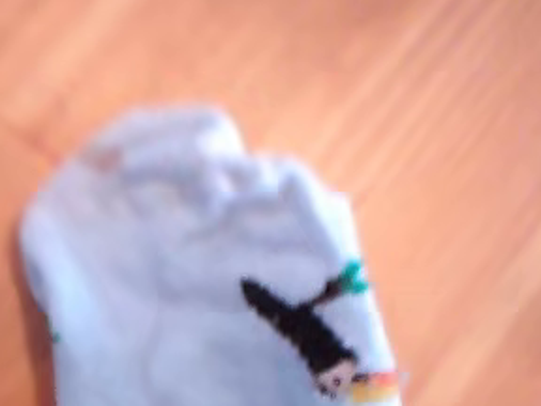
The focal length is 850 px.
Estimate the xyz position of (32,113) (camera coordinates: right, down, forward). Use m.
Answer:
(-0.042, -0.016, 0.150)

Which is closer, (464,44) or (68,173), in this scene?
(68,173)

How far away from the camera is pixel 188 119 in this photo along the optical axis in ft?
0.466

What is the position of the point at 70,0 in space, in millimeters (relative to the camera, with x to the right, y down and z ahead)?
(-36, -37, 156)

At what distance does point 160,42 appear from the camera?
15.9 centimetres

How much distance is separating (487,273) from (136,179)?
71mm

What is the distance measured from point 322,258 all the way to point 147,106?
4.5 centimetres

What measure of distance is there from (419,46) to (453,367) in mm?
62

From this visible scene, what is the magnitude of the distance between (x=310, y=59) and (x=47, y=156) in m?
0.053

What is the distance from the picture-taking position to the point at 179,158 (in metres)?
0.137

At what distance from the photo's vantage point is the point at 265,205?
13.7cm

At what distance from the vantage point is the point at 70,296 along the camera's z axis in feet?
0.431

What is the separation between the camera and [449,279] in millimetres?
164

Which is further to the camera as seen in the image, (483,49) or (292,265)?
(483,49)

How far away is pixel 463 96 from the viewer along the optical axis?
172mm

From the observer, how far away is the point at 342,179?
162 mm

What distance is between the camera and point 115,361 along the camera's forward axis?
130 mm

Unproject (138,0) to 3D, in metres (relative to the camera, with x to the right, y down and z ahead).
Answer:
(-0.024, -0.037, 0.159)

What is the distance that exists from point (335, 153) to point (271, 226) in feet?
0.105

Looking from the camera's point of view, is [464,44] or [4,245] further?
[464,44]

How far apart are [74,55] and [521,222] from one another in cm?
9.0
